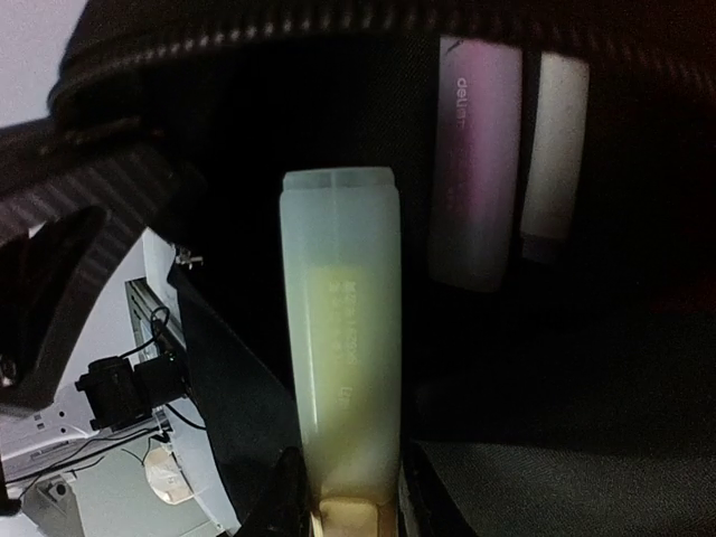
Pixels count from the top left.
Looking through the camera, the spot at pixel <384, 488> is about 3.3 in away.
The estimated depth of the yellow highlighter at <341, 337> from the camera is 3.3 in.
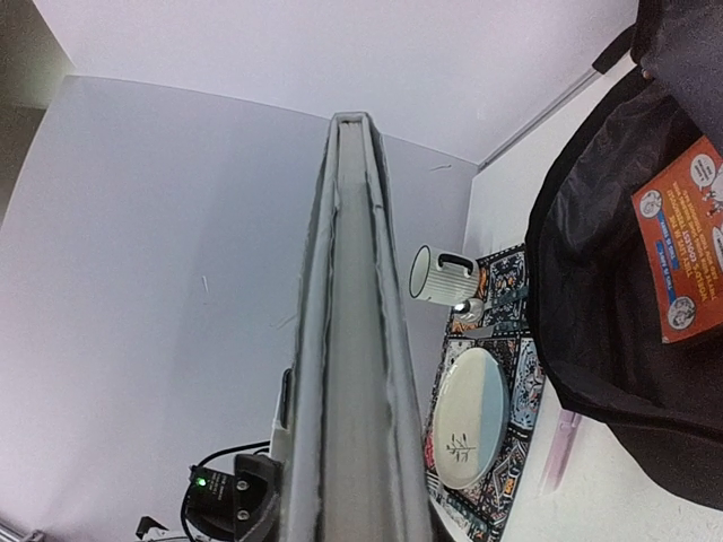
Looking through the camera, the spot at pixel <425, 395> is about 26.4 in away.
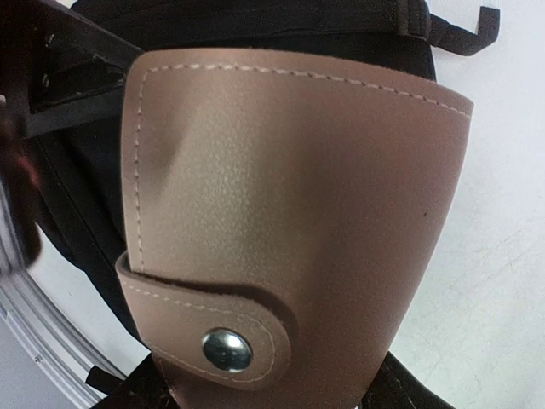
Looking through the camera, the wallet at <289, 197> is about 2.2 in away.
